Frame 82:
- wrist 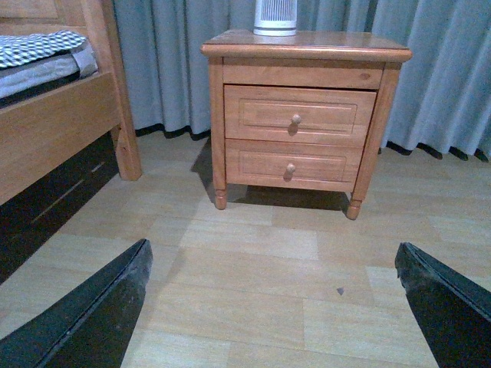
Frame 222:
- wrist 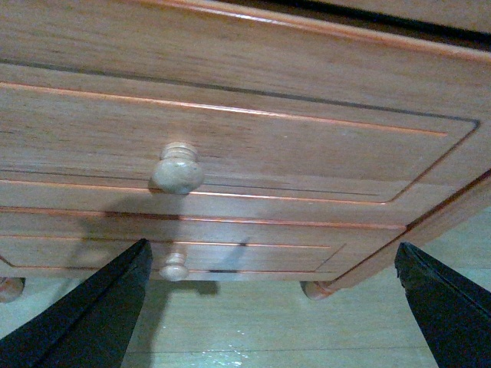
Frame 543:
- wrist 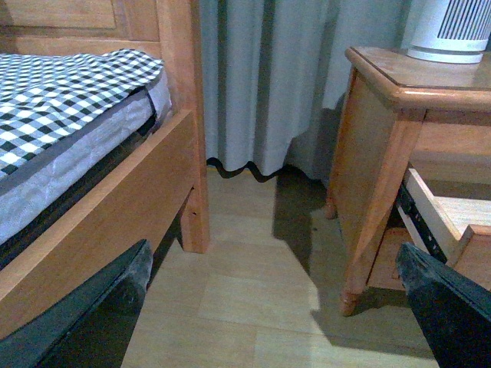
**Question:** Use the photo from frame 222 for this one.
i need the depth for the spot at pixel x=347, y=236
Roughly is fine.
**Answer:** ~244 mm

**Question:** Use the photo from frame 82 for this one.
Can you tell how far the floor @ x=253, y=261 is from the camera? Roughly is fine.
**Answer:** ~799 mm

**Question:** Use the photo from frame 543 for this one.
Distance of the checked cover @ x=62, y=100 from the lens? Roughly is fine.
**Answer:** ~316 mm

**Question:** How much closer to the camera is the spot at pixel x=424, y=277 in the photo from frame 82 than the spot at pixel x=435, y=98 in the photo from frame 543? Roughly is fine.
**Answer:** 303 mm

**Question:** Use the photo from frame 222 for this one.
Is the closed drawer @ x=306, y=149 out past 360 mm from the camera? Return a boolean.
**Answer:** false

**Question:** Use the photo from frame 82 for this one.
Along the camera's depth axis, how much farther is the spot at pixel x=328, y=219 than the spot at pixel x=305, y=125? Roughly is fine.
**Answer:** ~167 mm

